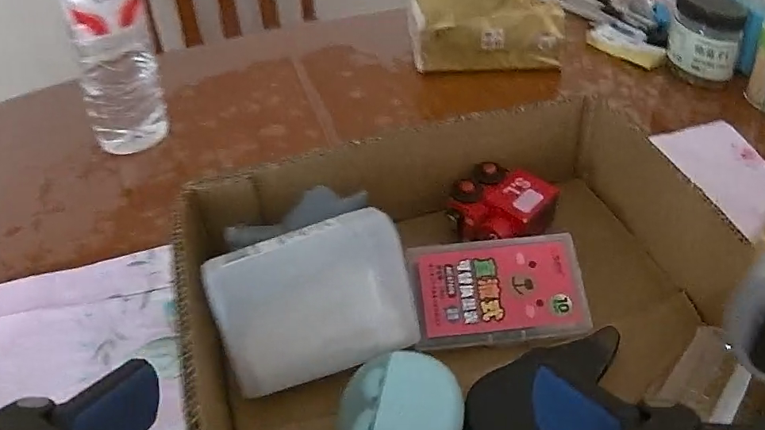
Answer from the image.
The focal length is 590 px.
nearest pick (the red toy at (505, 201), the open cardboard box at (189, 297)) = The open cardboard box
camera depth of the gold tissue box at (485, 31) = 46.7 cm
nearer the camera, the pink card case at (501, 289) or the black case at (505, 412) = The black case
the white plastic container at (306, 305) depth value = 24.5 cm
